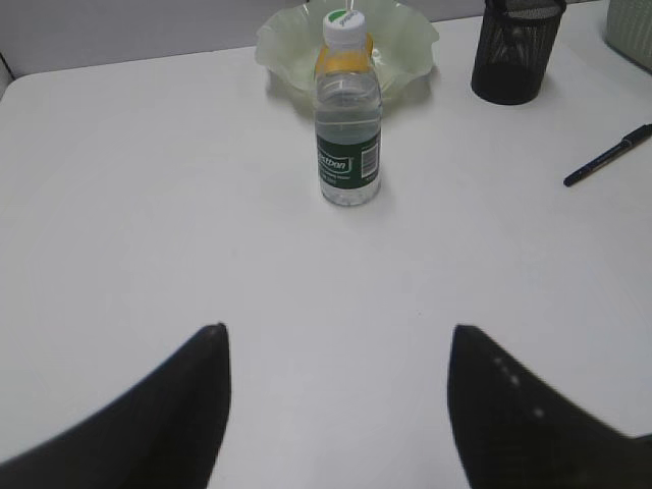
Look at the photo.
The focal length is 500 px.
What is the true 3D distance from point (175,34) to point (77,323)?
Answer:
16.2 inches.
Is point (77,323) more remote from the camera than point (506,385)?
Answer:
Yes.
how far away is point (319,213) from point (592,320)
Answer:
9.6 inches.
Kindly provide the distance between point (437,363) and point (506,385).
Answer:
11.7 inches.
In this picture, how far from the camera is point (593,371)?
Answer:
14.3 inches.
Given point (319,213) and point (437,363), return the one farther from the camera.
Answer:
Point (319,213).
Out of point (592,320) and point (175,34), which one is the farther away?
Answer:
Point (175,34).
